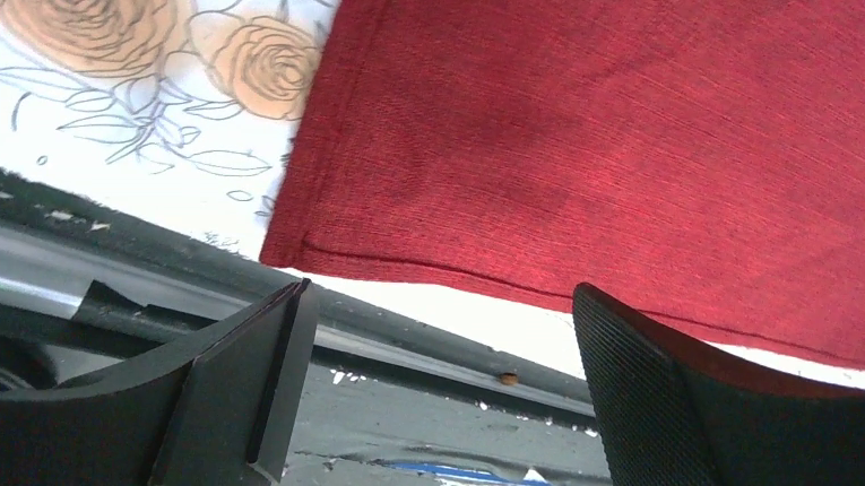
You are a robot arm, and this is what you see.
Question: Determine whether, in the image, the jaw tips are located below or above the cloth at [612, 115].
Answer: The jaw tips appear below the cloth at [612, 115] in the image.

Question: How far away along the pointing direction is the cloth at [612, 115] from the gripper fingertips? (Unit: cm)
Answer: About 3.7 centimetres along the axis.

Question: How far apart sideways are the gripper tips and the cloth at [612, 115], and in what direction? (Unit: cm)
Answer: My estimate is 5.2 centimetres right.

